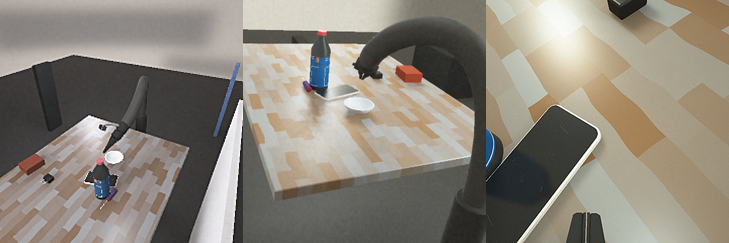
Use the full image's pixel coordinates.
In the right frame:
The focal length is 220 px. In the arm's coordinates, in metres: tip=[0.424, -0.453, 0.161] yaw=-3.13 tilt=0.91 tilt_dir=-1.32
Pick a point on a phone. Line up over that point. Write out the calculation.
Phone: at (529, 178)
Where the gripper would land, going straight down: (616, 227)
Gap right in the image ≈ -0.085 m
Gap up in the image ≈ 0.044 m
Image right, in the arm's axes = (cos(yaw), sin(yaw)) = (cos(-3.13), sin(-3.13)) = (-1.000, -0.012)
Image up, in the arm's axes = (-sin(yaw), cos(yaw)) = (0.012, -1.000)
Move = gap right × image right + gap up × image up = -0.085 × (-1.000, -0.012) + 0.044 × (0.012, -1.000) = (0.086, -0.043) m
New position = tip + move = (0.424, -0.453) + (0.086, -0.043) = (0.510, -0.496) m
Distance to move = √(0.086² + (-0.043)²) = 0.096 m
Lined up before moving (within 0.02 m)? 0.096 ≥ 0.02, so no
